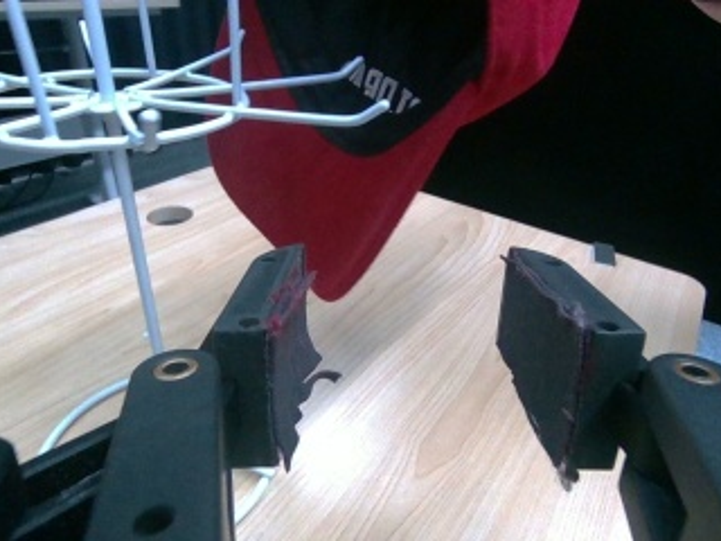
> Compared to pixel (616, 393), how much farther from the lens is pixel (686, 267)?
116 cm
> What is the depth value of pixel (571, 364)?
8 cm
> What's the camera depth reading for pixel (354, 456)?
29 cm
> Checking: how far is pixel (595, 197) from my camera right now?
128 cm
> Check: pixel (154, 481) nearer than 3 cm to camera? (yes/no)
No
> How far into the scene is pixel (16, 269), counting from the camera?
45 cm
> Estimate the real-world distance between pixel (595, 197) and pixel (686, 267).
28 cm
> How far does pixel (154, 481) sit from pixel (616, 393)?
7 cm
